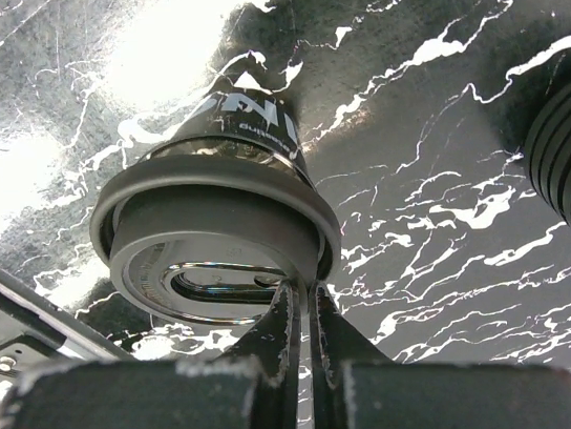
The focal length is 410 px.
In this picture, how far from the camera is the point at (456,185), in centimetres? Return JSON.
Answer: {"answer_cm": 27.8}
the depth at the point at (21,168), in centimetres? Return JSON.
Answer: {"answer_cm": 28.2}
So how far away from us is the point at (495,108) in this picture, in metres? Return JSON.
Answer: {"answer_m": 0.245}
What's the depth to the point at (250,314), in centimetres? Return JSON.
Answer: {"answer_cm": 16.4}
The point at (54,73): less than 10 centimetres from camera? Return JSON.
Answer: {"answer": false}
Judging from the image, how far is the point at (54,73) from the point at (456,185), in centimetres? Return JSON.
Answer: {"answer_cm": 25.9}
